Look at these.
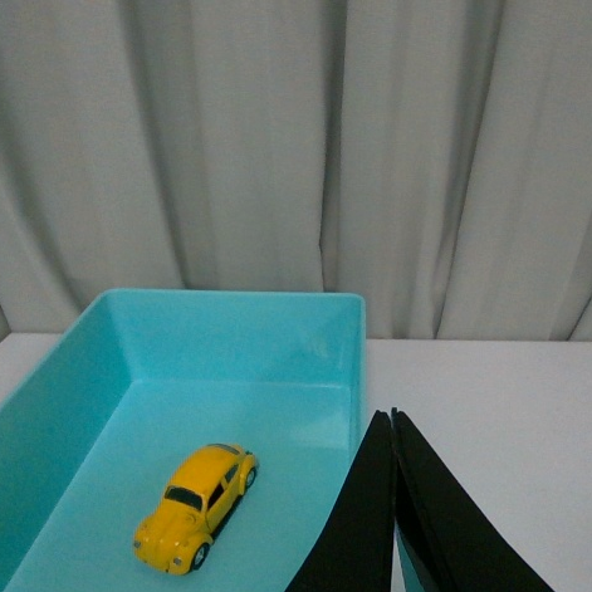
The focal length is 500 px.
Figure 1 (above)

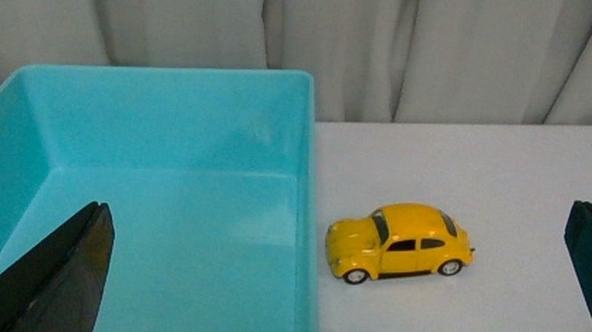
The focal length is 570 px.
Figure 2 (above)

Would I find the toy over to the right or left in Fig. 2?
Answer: Right.
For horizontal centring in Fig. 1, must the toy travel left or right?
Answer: Right.
